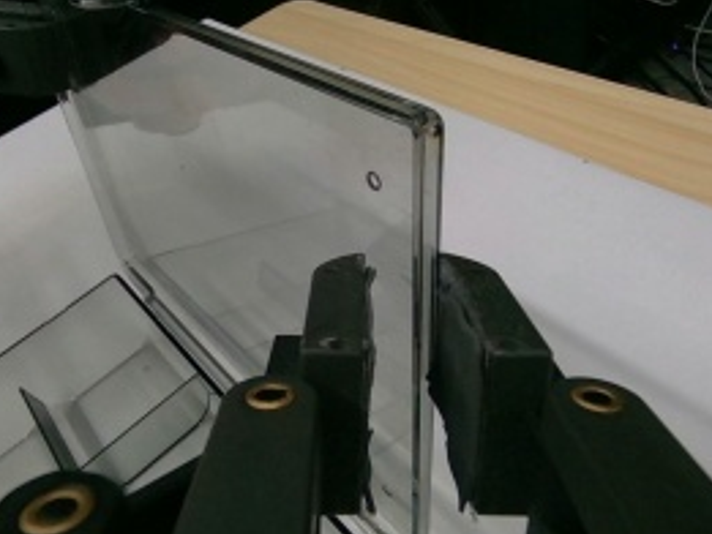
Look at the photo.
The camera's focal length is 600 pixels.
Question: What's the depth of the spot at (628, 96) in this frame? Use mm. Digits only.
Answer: 372

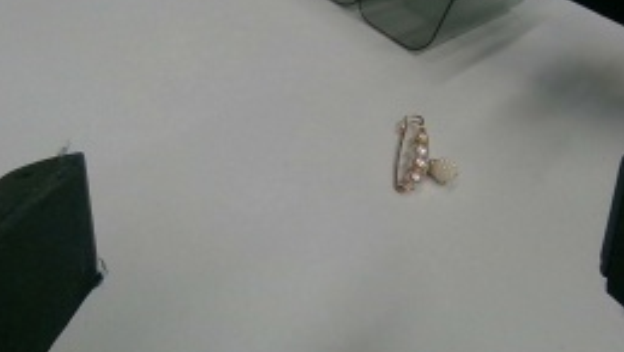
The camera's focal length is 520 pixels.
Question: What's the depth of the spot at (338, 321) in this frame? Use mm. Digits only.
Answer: 182

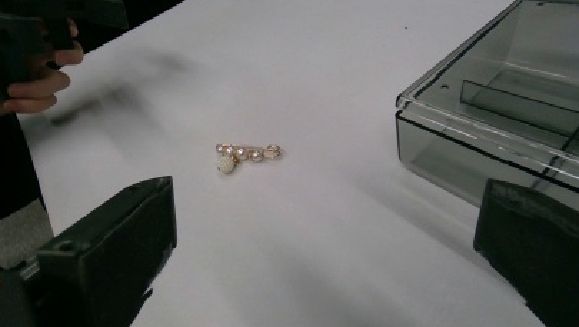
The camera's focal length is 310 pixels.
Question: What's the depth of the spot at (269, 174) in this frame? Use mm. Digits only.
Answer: 210

